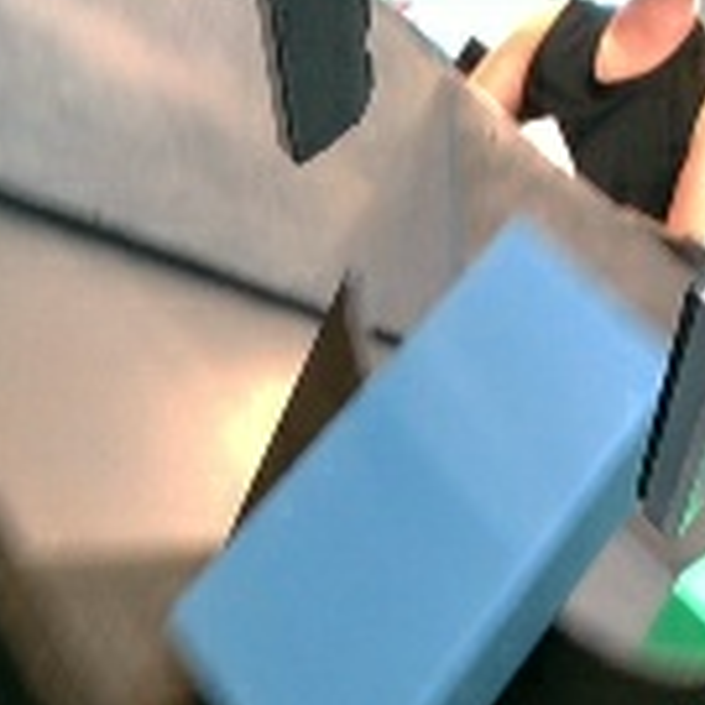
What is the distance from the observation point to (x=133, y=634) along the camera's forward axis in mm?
182

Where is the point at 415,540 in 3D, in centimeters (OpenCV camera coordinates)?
(1.2, 2.7, 15.6)

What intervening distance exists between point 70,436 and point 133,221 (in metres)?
0.155

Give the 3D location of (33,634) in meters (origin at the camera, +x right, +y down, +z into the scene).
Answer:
(-0.045, 0.031, 0.121)

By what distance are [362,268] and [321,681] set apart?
40.7cm

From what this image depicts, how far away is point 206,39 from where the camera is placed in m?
0.454

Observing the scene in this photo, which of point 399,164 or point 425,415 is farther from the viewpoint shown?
point 399,164

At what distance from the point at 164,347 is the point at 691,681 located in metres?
0.230

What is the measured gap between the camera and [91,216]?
367 millimetres

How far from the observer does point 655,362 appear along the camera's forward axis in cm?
16.3

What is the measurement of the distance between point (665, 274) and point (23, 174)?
45.4 cm

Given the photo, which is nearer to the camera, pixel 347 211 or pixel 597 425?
pixel 597 425

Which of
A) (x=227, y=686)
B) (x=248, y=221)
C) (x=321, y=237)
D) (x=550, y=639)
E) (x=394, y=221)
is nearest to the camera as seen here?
(x=227, y=686)

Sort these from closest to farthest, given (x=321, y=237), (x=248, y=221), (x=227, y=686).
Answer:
(x=227, y=686) < (x=248, y=221) < (x=321, y=237)

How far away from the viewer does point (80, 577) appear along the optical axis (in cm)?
18.7

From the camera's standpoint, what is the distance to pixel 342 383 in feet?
0.703

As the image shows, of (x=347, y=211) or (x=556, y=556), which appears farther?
(x=347, y=211)

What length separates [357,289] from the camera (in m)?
0.220

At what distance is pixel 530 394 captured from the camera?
0.165 m

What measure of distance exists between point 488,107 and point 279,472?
0.532m

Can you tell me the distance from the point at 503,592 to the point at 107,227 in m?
0.275

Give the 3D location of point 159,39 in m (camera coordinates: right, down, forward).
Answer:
(-0.094, -0.115, 0.424)

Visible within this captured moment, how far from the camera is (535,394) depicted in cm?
16.5
